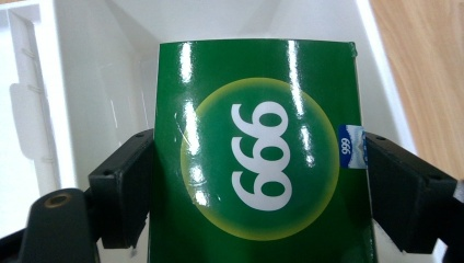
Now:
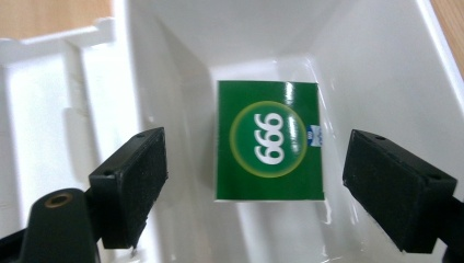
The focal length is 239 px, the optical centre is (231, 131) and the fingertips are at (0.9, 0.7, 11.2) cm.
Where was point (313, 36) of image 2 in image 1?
[270, 15]
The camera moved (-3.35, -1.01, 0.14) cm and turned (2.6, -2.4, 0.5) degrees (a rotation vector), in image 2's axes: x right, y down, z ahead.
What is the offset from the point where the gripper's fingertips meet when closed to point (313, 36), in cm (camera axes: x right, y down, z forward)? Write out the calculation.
In image 1: (270, 15)
Lens distortion: small
Corrected for the turn = (270, 15) rotated by (-2.6, 2.4, -0.5) degrees = (278, 27)
Shift in x = 278 - 313 = -35 px
Pixels from centre = 278 - 231 = 47 px
Depth = (focal length * move right - pixels from centre * move ahead) / shift = (239 * (-3.35) - 47 * 0.14) / (-35) = (-800.65 - 6.58) / (-35) = -807.23 / (-35) = 23.1 cm
Right of the camera = (x - centre x) * depth / focal length = (313 - 231) * 23.1 / 239 = 7.9 cm
Down from the camera = (y - centre y) * depth / focal length = (36 - 131) * 23.1 / 239 = -9.2 cm
From the fingertips = (right, down, depth) - fingertips = (7.9, -9.2, 23.1) - (0.9, 0.7, 11.2) = (7.0, -9.9, 11.9) cm
Would the fingertips close on that exact spot? no
